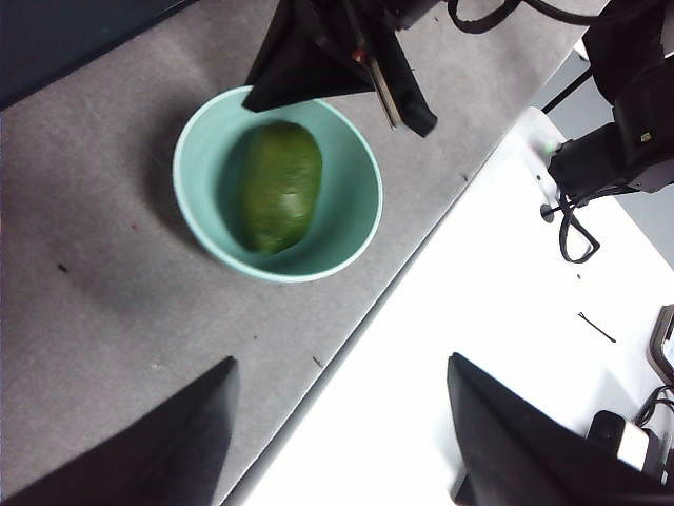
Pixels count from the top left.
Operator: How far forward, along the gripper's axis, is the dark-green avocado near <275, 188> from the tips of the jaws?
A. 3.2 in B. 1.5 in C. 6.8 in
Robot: C
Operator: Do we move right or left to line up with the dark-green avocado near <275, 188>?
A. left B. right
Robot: A
